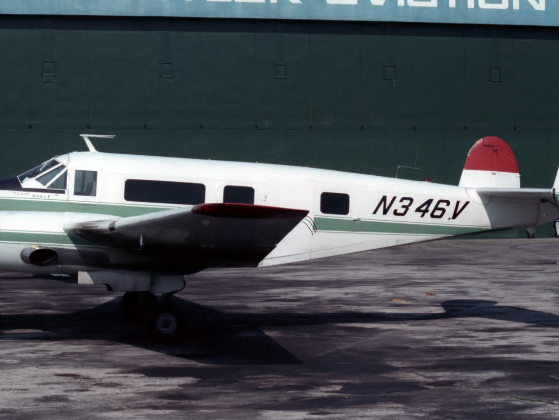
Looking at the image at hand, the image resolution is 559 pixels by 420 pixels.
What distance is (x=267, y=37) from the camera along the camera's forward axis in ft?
125

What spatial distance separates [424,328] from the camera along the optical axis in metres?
15.2

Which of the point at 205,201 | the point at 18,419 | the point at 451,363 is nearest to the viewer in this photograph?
the point at 18,419

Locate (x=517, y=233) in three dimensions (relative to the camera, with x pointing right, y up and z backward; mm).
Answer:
(10834, -1061, -39512)

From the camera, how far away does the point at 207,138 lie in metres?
37.5

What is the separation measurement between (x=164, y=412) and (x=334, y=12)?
31.2m

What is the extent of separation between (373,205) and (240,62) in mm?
23390

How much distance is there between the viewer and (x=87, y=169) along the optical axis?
14400 mm

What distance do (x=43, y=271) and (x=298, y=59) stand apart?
1028 inches

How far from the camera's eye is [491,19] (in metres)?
39.6

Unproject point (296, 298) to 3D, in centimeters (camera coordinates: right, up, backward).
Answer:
(37, -198, -1933)

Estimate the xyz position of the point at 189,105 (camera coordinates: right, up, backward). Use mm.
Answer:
(-3934, 4556, -37452)

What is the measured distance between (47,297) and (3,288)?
2.00 metres

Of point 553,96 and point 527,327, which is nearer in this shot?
point 527,327

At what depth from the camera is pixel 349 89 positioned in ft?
127

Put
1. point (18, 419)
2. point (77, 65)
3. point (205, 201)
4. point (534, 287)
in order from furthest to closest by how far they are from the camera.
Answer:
point (77, 65) > point (534, 287) > point (205, 201) > point (18, 419)

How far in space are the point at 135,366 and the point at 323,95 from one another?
28.0m

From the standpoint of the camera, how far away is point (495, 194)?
16.3 metres

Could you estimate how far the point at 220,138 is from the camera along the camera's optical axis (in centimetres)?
3760

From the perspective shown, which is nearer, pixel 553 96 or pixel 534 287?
pixel 534 287

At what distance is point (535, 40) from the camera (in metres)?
40.5

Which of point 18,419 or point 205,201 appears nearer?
point 18,419

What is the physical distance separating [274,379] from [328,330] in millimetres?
4110
